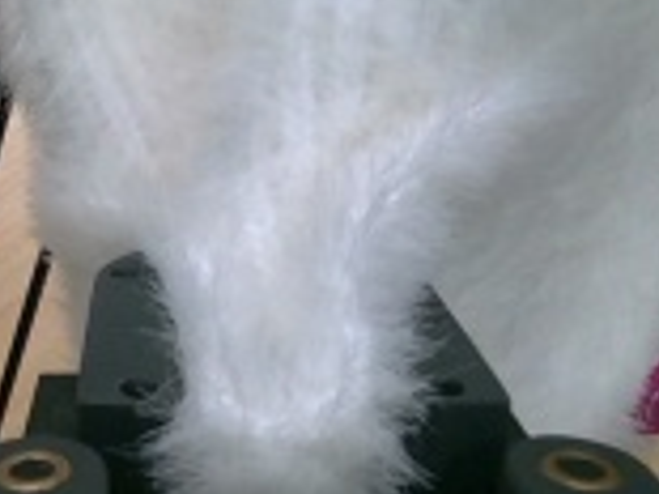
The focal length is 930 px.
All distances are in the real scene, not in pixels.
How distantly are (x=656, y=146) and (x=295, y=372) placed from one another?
8.1 centimetres

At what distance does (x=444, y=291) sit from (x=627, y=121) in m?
0.041

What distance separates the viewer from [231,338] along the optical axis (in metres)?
0.087

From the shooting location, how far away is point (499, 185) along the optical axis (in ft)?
0.381

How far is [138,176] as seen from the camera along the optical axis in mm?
114

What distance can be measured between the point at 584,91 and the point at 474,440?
5.8 cm

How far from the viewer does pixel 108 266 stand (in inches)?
4.57

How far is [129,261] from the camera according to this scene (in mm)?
114

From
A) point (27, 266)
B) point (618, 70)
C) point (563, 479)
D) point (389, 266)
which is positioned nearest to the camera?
point (563, 479)

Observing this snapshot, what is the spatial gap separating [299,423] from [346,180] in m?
0.028

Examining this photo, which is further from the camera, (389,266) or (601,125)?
(601,125)

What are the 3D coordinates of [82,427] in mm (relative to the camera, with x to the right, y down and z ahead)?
(-22, 16, 81)

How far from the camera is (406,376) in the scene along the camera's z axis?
3.46 inches

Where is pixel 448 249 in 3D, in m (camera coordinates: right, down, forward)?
(0.013, 0.000, 0.112)

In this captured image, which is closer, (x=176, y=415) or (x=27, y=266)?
(x=176, y=415)

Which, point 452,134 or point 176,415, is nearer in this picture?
point 176,415

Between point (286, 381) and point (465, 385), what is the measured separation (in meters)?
0.016

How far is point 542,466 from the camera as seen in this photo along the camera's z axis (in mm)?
76

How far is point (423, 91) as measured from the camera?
0.104 meters

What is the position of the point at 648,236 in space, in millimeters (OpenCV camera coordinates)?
(48, -1, 154)

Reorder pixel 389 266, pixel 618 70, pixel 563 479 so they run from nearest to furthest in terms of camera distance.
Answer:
1. pixel 563 479
2. pixel 389 266
3. pixel 618 70

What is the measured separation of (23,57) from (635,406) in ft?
0.382

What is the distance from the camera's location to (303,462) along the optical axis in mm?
81
